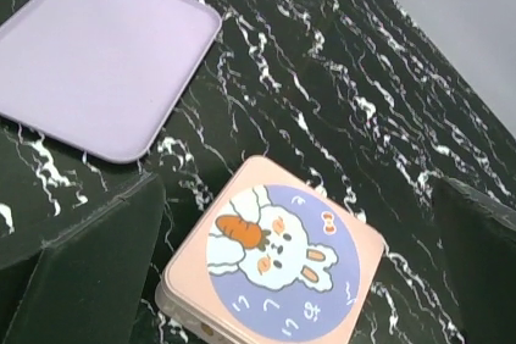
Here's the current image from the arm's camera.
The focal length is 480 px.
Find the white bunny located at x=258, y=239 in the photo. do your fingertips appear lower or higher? Higher
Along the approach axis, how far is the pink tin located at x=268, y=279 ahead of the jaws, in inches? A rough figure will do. About 4 in
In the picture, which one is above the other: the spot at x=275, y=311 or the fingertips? The fingertips
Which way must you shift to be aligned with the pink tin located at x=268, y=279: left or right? Left
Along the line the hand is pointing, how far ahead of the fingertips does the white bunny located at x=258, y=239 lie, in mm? About 140 mm
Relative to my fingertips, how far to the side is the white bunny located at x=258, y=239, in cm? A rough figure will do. Left: 5 cm
